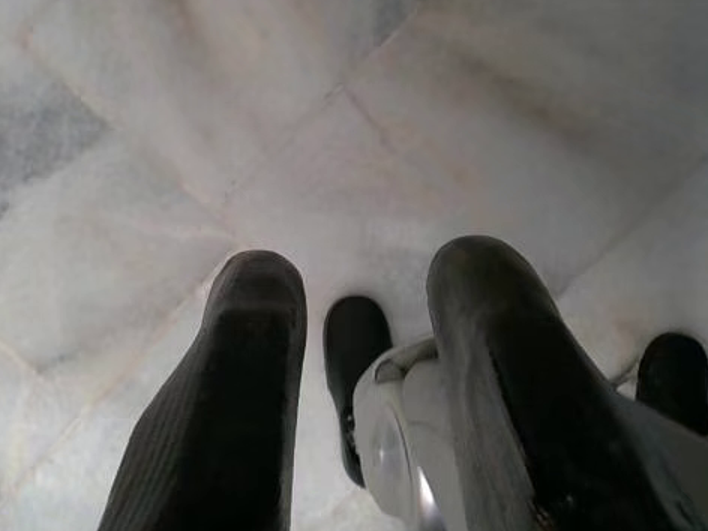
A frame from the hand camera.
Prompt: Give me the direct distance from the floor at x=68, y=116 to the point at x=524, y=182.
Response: Around 49.0 cm.

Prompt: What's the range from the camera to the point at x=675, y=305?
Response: Around 67.2 cm.

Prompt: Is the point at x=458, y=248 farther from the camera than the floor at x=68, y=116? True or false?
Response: False.

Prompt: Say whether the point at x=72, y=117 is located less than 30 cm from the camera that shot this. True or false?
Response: False.

